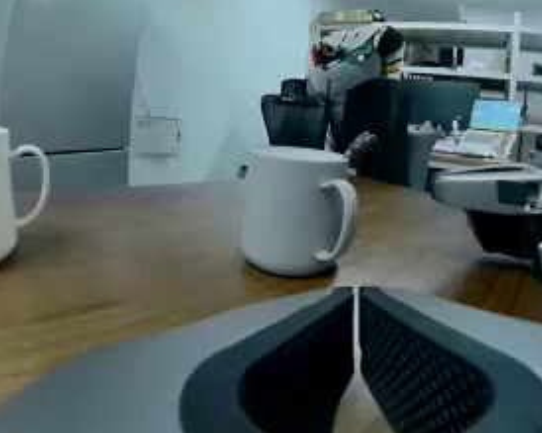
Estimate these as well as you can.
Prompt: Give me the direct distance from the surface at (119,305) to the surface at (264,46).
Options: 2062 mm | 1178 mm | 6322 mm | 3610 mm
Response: 2062 mm

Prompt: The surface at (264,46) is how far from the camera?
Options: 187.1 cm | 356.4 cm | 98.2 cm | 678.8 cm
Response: 187.1 cm

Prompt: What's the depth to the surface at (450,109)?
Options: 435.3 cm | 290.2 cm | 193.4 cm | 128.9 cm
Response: 128.9 cm

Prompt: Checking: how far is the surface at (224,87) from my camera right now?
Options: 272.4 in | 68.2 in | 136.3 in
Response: 68.2 in

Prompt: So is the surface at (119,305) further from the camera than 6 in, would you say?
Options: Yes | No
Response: Yes

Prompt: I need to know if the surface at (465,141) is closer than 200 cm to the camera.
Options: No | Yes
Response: Yes

